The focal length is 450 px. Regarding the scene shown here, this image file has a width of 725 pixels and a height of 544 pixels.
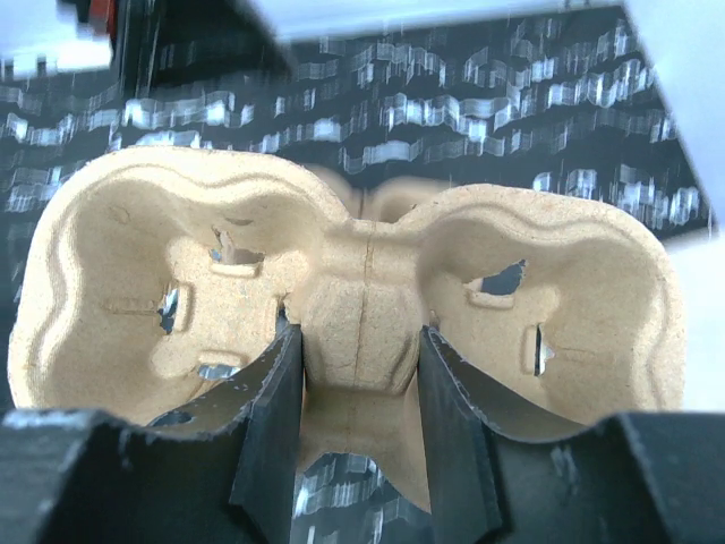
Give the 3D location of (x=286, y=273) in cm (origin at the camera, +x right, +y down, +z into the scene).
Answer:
(-3.2, -0.1, 17.6)

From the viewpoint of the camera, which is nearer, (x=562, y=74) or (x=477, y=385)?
(x=477, y=385)

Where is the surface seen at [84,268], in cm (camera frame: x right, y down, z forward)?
(-9.1, -0.3, 14.1)

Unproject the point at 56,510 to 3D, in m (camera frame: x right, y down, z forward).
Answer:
(-0.022, 0.016, 0.031)

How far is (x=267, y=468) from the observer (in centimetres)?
7.6

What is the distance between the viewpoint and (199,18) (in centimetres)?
17.0

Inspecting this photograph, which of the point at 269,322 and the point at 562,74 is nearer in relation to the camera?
the point at 269,322

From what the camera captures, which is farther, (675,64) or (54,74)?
(675,64)

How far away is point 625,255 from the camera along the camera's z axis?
0.483 ft

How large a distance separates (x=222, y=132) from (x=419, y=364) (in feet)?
1.270

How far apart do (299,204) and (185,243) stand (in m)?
0.059

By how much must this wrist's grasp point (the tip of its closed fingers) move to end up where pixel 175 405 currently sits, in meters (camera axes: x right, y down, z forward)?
(-0.068, 0.027, 0.010)

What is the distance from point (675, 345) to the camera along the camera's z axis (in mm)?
141

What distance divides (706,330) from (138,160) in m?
0.524

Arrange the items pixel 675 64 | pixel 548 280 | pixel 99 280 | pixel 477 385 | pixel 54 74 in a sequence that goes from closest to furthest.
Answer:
pixel 477 385 → pixel 99 280 → pixel 548 280 → pixel 54 74 → pixel 675 64

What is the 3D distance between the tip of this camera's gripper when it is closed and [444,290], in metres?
0.045

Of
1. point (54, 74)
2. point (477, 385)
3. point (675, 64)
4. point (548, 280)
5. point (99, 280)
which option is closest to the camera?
point (477, 385)

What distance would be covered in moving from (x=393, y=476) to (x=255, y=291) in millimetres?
87

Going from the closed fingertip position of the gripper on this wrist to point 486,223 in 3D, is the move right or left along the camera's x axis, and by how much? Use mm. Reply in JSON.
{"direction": "right", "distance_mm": 41}

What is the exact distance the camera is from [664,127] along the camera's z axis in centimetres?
50.7

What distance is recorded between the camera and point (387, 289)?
13.8cm

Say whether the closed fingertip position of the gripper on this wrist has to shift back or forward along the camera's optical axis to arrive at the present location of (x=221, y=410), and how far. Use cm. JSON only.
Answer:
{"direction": "back", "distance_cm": 7.1}

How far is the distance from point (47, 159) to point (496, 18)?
1.620 ft

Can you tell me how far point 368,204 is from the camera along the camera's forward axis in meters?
0.365

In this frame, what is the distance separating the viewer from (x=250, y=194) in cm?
14.3

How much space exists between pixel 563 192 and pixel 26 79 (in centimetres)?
54.5

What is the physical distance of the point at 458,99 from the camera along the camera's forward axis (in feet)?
1.565
